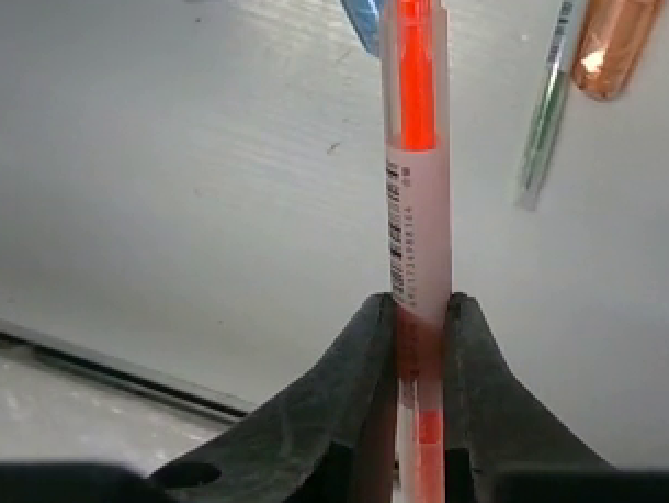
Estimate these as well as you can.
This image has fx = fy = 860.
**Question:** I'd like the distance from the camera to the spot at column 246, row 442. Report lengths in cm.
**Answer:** I'd estimate 8.8 centimetres.

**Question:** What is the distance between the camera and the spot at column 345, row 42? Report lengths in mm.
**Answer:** It's about 330 millimetres away.

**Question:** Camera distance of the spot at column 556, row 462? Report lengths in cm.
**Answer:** Estimated at 7.7 centimetres.

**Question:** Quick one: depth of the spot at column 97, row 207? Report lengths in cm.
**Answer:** Somewhere near 36.0 centimetres.

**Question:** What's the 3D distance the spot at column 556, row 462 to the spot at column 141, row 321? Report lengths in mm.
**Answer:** Straight line: 302 millimetres.

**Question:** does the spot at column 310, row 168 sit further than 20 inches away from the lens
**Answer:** no

